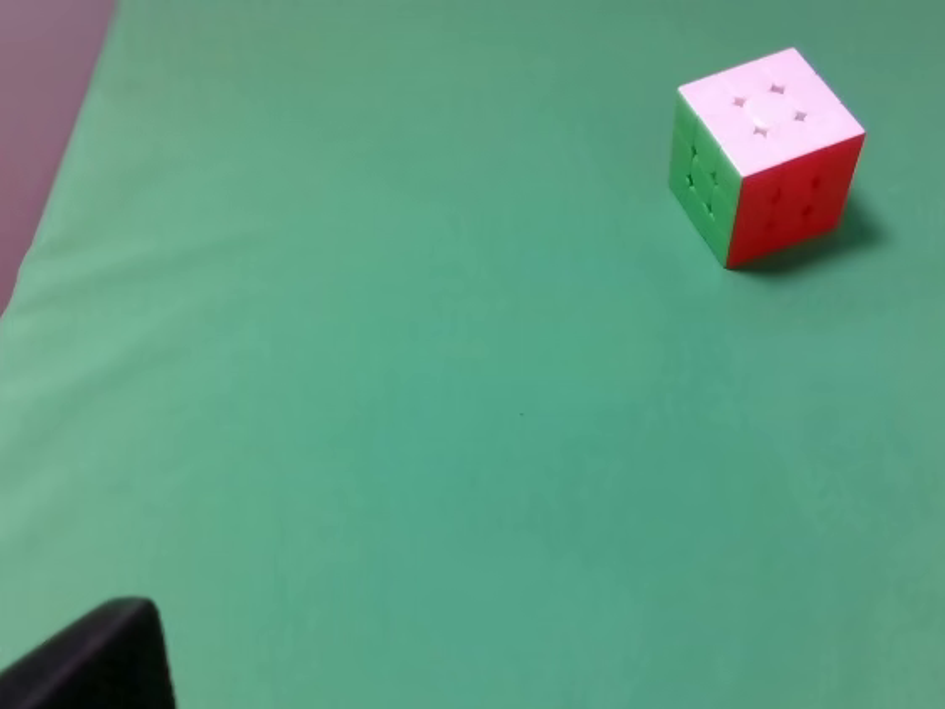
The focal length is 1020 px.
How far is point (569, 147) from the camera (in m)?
0.475
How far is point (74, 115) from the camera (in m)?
0.564
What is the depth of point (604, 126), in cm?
48.1
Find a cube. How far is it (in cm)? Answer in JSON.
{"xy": [767, 147], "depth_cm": 39.6}
